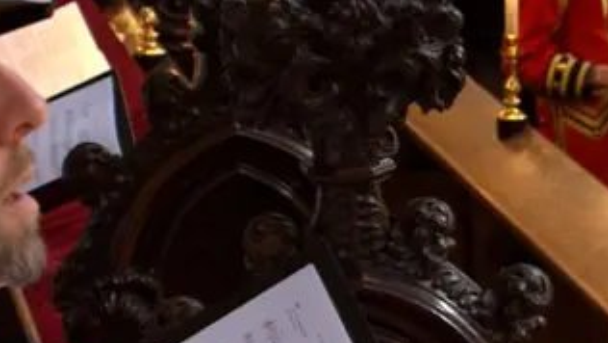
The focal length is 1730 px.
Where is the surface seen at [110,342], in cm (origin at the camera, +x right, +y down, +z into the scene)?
(-18, 16, 165)

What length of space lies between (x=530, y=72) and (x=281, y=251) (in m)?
2.65

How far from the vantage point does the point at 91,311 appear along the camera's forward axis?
165 cm

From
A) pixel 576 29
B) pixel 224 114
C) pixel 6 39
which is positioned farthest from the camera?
pixel 576 29

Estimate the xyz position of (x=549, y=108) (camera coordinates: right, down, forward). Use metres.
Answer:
(0.62, -0.16, 4.37)

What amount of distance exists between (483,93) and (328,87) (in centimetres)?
239

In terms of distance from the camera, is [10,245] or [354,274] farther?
[354,274]

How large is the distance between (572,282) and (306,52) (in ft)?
4.34

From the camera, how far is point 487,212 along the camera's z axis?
10.7 ft

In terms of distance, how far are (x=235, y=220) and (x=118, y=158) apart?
17 centimetres

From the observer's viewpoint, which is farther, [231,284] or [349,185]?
[231,284]

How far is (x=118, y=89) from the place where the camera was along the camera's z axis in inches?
101

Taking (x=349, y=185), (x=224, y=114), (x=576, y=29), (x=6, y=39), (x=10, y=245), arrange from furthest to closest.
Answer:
(x=576, y=29), (x=6, y=39), (x=224, y=114), (x=349, y=185), (x=10, y=245)

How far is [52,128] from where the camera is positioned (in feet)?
8.29

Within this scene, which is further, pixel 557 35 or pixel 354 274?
pixel 557 35

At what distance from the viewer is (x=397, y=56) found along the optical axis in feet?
4.78

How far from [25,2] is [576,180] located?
109cm

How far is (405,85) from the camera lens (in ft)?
4.83

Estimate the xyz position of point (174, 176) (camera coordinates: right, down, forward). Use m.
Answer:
(-0.16, 0.01, 2.17)

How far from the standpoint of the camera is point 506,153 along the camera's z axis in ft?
11.1

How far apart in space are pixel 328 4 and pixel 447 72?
0.13 metres

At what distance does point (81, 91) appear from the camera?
2.55 m

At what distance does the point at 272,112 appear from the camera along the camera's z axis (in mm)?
1560
